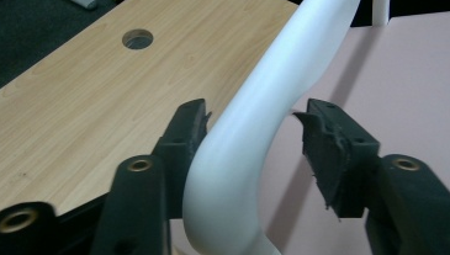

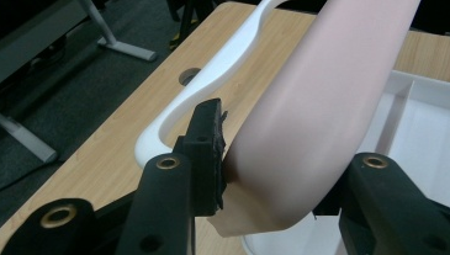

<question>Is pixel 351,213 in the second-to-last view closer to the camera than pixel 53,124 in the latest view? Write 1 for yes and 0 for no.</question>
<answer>1</answer>
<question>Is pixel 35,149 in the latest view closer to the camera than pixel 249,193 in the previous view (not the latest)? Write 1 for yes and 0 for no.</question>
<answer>0</answer>
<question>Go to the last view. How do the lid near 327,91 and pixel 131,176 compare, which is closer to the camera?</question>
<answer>the lid near 327,91</answer>
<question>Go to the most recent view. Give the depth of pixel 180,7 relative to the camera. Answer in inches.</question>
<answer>68.3 inches</answer>
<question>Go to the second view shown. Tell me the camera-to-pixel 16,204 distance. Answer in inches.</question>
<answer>48.5 inches</answer>
